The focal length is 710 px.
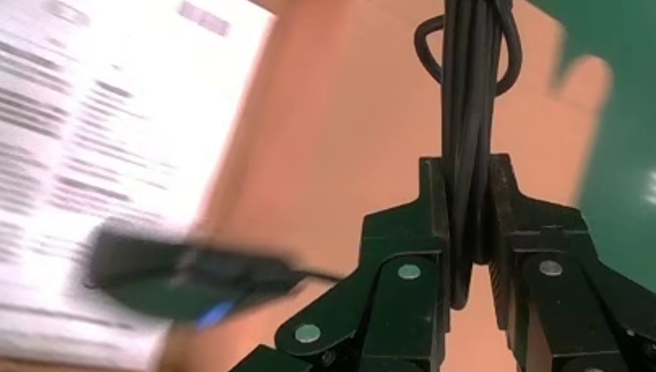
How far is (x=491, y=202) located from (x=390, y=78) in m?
0.274

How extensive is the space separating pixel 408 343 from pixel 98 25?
31.4cm

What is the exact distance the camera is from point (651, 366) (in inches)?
3.72

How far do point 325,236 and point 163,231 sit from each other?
0.288 ft

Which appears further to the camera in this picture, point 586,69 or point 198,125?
point 586,69

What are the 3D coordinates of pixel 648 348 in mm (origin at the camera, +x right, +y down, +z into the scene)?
(45, 23, 94)

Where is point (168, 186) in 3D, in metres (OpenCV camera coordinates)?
(-0.085, 0.000, 0.399)

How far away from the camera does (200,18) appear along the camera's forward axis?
0.399 m

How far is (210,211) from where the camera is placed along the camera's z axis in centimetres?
41.4

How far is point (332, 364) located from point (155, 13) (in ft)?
1.044

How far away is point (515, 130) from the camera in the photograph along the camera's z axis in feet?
1.554

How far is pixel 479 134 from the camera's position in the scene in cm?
13.5

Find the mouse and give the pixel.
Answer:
(158, 268)

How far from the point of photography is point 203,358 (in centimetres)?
39.0

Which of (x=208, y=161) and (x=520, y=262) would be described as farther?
(x=208, y=161)

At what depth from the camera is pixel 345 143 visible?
15.43 inches

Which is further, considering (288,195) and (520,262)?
(288,195)

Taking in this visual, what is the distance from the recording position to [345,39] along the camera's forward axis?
0.381 meters
